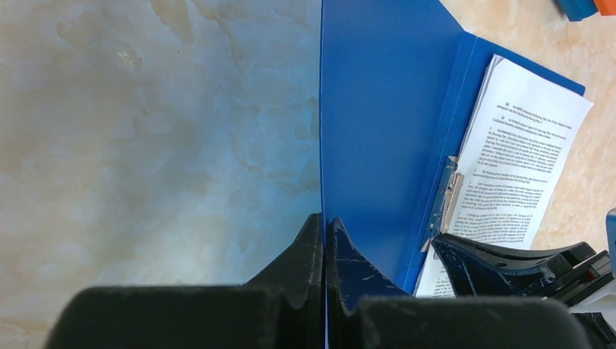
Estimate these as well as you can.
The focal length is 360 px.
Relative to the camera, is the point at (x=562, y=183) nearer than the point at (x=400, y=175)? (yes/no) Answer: no
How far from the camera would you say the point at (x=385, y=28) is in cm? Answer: 24.6 cm
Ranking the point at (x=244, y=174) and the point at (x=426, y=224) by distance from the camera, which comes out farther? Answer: the point at (x=426, y=224)
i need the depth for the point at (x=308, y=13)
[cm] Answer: 21.6 cm
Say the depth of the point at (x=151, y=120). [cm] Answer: 19.1 cm
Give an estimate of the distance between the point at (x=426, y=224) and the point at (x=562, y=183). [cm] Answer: 27.6 cm
